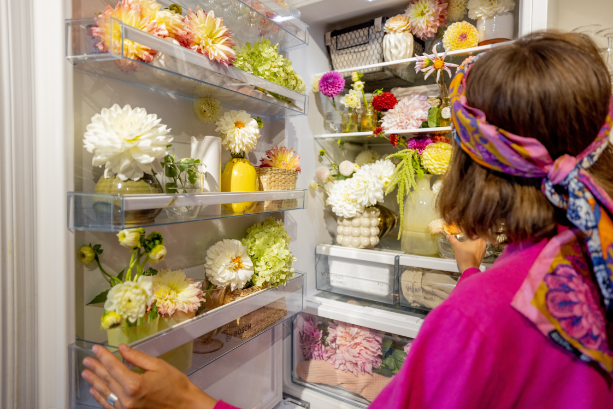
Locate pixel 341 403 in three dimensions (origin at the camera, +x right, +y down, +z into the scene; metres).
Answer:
(0.14, 0.78, 1.47)

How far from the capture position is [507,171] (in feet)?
1.91

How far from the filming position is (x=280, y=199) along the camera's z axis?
1212 mm

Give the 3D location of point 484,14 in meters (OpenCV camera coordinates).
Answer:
(0.61, -0.66, 1.30)

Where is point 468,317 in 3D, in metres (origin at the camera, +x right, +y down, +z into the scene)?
(0.22, 0.15, 0.52)

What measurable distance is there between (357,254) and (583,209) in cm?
107

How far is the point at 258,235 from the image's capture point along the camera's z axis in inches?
48.3

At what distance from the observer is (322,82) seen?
1.58 m

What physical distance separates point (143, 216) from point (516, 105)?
2.36ft

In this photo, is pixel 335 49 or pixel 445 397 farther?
pixel 335 49

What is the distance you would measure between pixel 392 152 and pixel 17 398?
1608mm

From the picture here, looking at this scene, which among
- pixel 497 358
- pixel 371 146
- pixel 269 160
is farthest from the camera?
pixel 371 146

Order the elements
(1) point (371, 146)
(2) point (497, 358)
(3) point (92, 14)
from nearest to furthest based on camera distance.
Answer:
1. (2) point (497, 358)
2. (3) point (92, 14)
3. (1) point (371, 146)

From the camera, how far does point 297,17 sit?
1.33m

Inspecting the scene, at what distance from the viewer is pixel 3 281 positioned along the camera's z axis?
0.75 meters

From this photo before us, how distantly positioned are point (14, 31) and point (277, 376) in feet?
4.55

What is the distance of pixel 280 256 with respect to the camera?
47.4 inches

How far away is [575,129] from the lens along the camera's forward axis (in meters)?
0.55

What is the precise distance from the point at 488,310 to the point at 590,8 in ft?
5.50

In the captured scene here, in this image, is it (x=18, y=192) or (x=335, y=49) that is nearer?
(x=18, y=192)

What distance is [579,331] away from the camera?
1.67 feet

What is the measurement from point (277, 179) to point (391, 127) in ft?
1.85

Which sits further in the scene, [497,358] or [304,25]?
[304,25]
